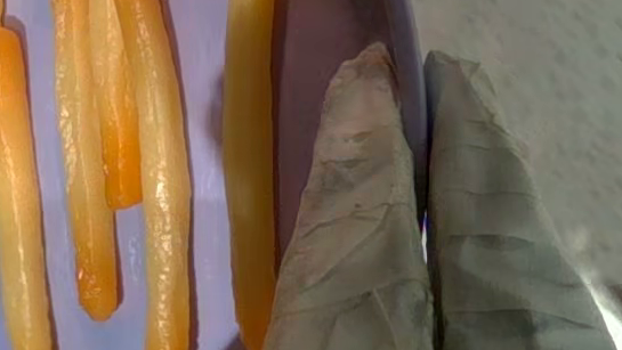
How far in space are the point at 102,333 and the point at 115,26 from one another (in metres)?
0.073

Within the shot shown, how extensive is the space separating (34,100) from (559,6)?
0.516 ft

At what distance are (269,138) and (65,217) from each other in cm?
6.0

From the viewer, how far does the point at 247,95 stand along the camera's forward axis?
0.147 meters

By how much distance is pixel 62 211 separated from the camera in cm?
17.9

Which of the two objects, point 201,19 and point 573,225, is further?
point 573,225

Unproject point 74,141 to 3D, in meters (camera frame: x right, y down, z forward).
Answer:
(-0.053, -0.008, 0.169)

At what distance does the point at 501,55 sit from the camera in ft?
0.783

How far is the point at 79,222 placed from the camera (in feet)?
0.556

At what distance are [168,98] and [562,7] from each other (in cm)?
13.6

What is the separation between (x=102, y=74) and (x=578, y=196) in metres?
0.155

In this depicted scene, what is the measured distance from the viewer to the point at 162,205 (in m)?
0.159

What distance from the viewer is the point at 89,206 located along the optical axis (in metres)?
0.168

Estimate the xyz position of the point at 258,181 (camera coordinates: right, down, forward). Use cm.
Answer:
(-1.1, 0.1, 15.0)

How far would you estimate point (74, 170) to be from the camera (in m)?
0.169

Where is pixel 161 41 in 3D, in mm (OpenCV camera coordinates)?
(-31, -28, 155)

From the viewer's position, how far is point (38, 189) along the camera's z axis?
0.589ft

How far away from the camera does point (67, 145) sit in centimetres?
16.9

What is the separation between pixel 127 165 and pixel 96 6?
3.5 centimetres
